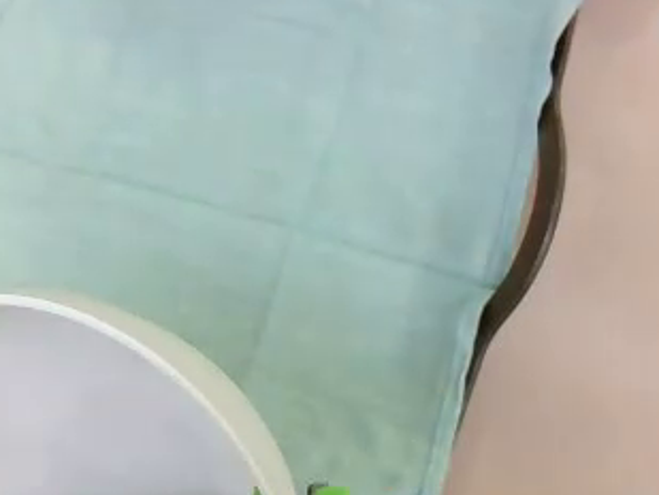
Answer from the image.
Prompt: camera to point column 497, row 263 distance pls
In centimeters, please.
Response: 34.9 cm.

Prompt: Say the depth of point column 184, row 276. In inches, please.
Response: 14.5 in.

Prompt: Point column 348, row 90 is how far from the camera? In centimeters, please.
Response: 36.3 cm.

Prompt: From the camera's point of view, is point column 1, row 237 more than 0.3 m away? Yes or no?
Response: Yes.

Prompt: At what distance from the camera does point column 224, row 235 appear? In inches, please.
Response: 14.4 in.

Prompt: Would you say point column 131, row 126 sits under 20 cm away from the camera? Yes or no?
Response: No.

